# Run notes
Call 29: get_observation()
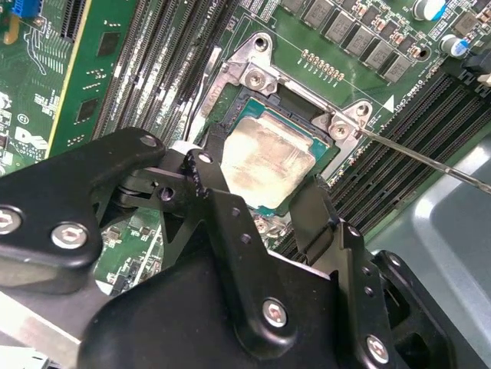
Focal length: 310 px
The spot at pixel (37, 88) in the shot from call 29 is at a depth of 139 mm.
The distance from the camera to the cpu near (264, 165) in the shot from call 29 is 147 mm.
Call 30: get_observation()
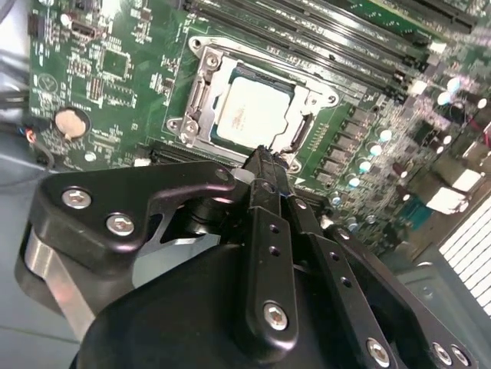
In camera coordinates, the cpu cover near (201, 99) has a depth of 197 mm.
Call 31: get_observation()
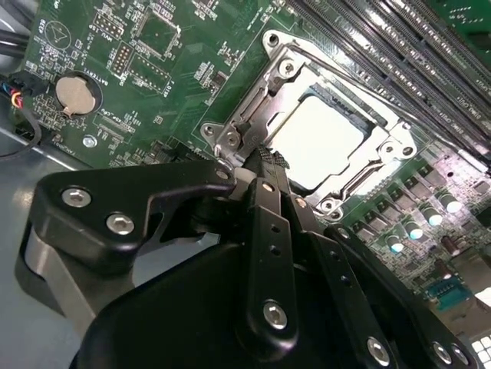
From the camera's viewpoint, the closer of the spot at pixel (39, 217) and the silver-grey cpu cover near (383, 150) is the spot at pixel (39, 217).
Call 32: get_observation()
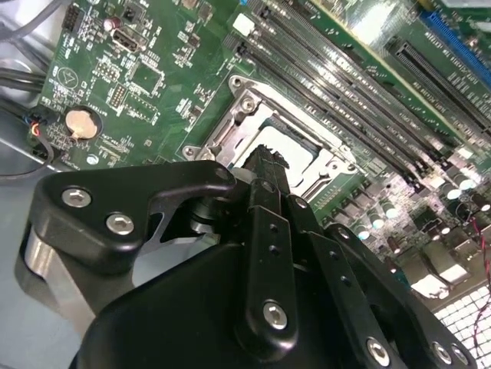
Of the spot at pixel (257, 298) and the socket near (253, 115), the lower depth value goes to the spot at pixel (257, 298).
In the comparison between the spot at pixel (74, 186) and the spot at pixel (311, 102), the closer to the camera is the spot at pixel (74, 186).
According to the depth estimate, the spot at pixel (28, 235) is 70 mm from the camera.
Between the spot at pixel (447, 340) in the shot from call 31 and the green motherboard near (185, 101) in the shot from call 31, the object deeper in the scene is the green motherboard near (185, 101) in the shot from call 31.
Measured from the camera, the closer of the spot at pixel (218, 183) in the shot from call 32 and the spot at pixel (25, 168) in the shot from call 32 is the spot at pixel (218, 183) in the shot from call 32.
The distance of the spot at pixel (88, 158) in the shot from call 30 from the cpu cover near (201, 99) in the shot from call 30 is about 98 mm.
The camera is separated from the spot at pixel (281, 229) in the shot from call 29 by 181 mm.
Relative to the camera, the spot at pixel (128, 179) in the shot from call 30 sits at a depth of 84 mm.
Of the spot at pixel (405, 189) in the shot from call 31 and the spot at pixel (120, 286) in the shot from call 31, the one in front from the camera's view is the spot at pixel (120, 286) in the shot from call 31.
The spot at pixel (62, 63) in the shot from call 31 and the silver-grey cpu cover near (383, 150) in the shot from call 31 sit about 170 mm from each other.
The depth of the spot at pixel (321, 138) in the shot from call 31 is 157 mm.
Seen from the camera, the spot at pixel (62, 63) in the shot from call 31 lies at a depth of 151 mm.
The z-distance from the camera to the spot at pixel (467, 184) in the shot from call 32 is 198 mm.
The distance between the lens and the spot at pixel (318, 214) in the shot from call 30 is 244 mm.
